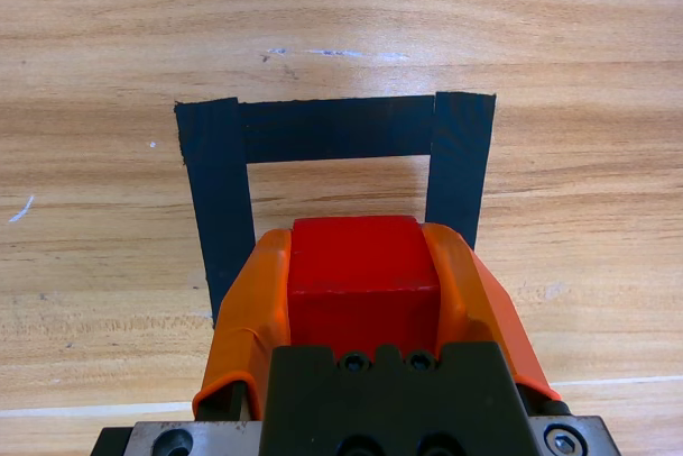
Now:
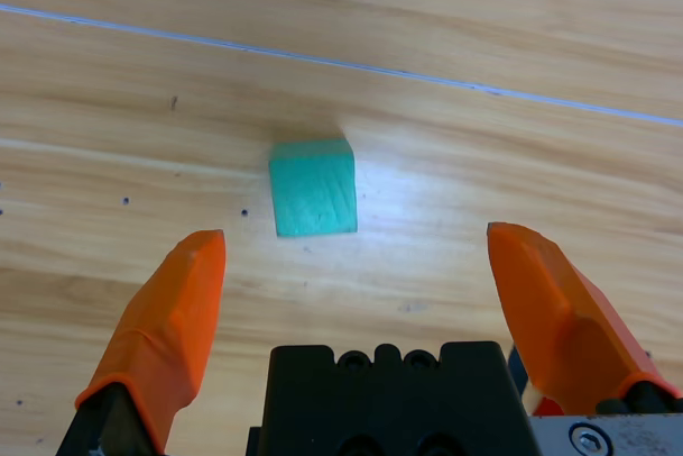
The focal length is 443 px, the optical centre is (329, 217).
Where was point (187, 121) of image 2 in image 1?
out of view
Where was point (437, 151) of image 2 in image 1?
out of view
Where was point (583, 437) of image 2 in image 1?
on the gripper
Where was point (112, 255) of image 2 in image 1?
out of view
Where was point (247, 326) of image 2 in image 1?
out of view
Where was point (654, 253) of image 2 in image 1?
out of view
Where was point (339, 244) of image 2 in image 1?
out of view
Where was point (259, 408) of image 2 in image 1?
out of view
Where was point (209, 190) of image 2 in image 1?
out of view
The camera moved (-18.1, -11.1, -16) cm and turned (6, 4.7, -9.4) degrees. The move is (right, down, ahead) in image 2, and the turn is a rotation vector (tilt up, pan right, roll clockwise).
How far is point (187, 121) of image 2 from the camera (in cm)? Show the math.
Same point in image 1: out of view, so can't triangulate
Depth by eye ≈ 23.6 cm
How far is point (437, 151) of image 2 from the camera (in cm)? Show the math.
Same point in image 1: out of view, so can't triangulate
Depth by eye ≈ 25.0 cm
